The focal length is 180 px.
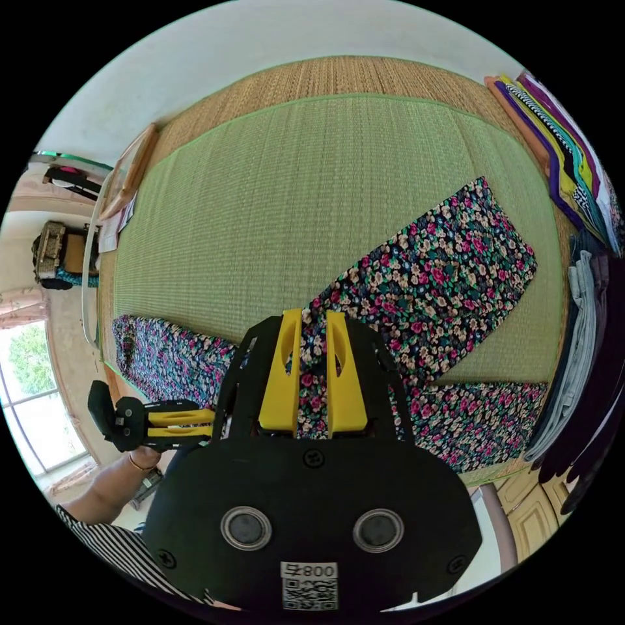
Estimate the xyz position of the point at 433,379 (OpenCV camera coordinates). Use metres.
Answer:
(0.174, 0.088, 0.230)

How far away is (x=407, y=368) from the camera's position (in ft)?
0.782

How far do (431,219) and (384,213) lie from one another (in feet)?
0.233

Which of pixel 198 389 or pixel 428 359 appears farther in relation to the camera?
pixel 198 389

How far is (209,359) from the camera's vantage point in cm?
28.6

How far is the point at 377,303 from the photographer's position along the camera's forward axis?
0.809 feet

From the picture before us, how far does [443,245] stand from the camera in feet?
0.691

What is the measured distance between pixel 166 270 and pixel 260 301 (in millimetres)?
289

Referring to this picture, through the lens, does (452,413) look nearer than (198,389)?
Yes

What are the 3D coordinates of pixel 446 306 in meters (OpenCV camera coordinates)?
(0.182, -0.017, 0.218)

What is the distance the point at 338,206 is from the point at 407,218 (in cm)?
10.4

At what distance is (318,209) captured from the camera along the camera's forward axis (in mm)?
251

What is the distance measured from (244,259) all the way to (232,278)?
0.130 feet

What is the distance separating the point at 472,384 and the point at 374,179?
0.352 m

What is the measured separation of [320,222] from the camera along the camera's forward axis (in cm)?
25.3

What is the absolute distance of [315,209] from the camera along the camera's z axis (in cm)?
25.2

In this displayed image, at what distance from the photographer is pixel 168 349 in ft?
1.078

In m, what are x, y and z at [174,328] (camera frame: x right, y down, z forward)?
(-0.292, 0.020, 0.317)

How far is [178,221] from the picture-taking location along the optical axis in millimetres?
327

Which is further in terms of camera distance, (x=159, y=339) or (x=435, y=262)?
(x=159, y=339)

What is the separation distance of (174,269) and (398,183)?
0.475m
